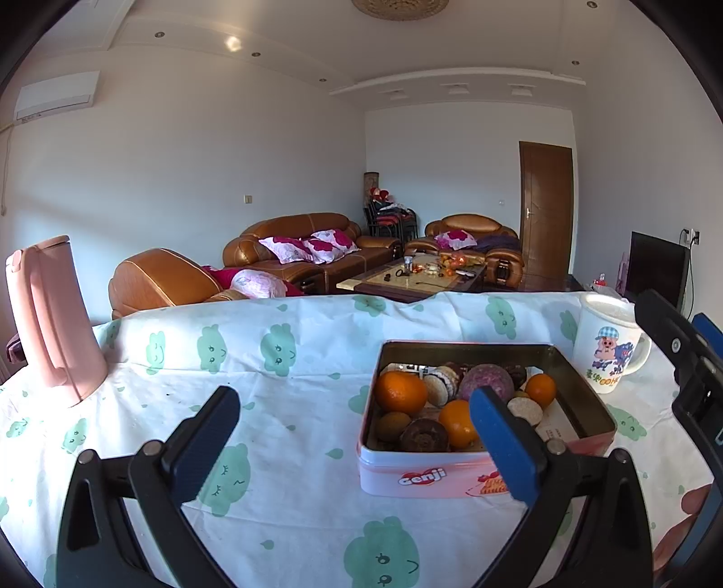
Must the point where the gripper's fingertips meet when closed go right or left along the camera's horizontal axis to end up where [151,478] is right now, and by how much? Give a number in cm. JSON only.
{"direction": "left", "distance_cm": 5.0}

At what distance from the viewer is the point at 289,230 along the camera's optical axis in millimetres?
2883

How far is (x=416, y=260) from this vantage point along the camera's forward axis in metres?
2.334

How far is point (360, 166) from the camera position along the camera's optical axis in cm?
431.2

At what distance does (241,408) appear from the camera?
0.251 m

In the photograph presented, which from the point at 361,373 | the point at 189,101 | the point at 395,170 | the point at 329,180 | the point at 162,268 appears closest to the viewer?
the point at 361,373

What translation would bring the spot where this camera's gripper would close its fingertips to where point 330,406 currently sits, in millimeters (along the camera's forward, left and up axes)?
(127, 22, -60)

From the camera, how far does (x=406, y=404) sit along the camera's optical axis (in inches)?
8.57

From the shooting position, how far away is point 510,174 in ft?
11.039

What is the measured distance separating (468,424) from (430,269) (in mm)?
1973

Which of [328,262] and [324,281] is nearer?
[324,281]

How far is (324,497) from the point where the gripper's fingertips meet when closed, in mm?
104

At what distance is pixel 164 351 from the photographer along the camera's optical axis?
316 mm

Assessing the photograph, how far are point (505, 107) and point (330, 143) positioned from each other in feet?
9.429

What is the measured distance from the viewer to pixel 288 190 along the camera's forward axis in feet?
10.264

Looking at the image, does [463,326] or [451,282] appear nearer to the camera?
[463,326]

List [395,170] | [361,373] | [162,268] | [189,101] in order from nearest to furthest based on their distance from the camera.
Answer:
1. [361,373]
2. [162,268]
3. [189,101]
4. [395,170]

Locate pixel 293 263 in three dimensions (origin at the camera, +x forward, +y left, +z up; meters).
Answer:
(2.301, 0.507, 0.386)

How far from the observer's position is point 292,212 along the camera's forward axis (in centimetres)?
323.5

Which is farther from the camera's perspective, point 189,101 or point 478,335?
point 189,101

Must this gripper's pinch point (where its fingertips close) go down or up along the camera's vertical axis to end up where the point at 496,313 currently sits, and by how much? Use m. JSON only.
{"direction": "up", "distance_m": 0.029}

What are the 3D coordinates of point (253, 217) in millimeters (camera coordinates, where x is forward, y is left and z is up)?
(2771, 1096, 1005)

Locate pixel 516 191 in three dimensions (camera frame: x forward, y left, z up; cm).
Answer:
(341.6, -249.7, 179.9)

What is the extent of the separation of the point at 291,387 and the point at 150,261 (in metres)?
1.245

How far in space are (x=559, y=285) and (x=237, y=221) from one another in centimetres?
431.1

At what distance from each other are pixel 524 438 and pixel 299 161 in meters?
3.737

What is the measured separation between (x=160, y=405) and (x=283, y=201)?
323.5 cm
